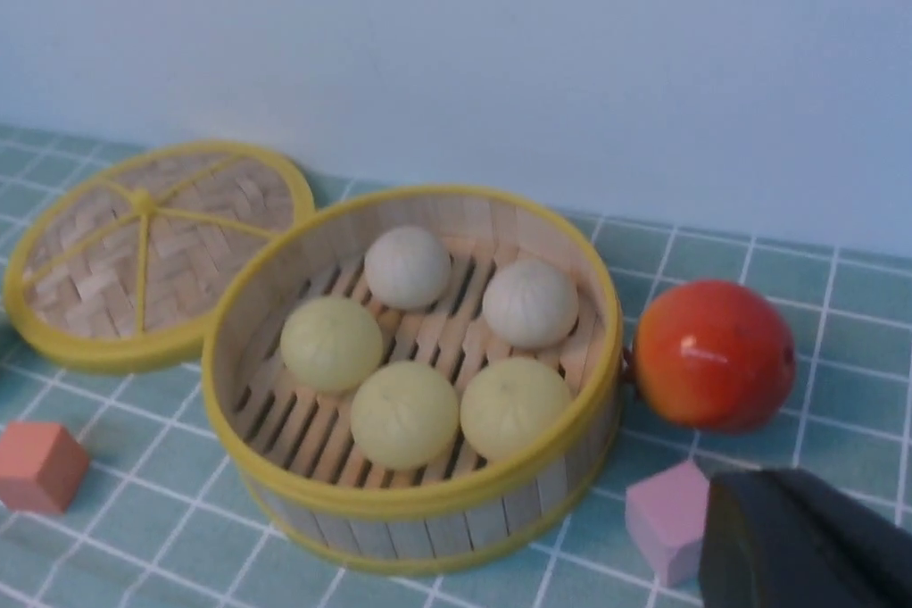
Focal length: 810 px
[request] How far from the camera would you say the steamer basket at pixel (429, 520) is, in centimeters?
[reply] 36.6 centimeters
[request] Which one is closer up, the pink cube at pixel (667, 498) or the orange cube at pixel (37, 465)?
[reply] the pink cube
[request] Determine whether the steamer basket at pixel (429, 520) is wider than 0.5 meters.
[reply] nope
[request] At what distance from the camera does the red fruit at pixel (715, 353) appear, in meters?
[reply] 0.379 meters
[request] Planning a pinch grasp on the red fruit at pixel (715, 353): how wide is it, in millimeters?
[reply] 76 millimeters
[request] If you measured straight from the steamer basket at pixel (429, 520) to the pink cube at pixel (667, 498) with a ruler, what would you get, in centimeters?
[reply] 10.9 centimeters
